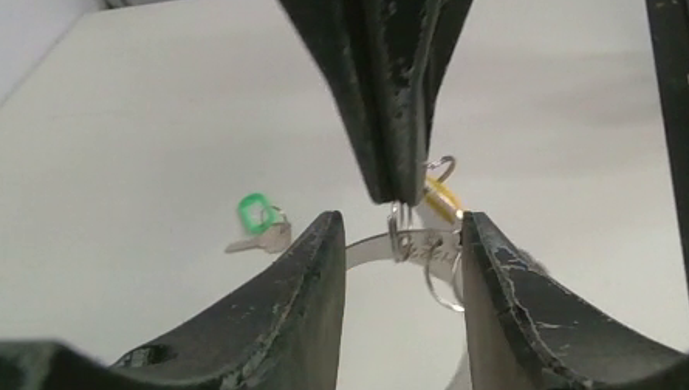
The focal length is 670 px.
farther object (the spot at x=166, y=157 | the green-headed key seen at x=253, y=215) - the spot at x=166, y=157
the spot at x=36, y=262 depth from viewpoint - 57.8 cm
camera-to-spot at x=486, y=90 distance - 55.4 cm
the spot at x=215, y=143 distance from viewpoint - 61.7 cm
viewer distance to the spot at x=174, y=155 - 62.4 cm
